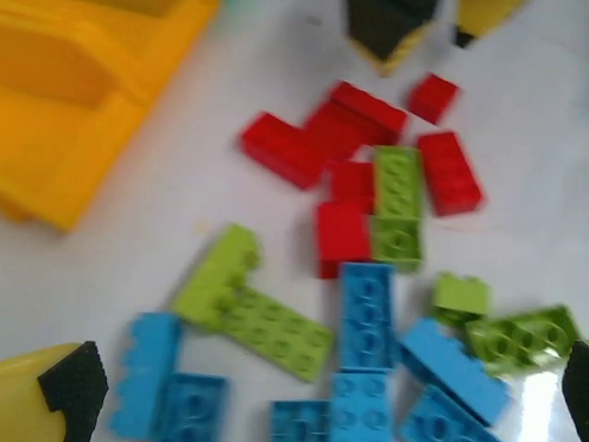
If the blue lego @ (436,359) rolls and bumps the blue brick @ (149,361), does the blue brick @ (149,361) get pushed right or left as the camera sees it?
left

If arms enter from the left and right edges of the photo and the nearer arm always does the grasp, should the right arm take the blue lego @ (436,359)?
yes

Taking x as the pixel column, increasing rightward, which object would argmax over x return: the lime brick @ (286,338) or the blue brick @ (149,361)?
the lime brick

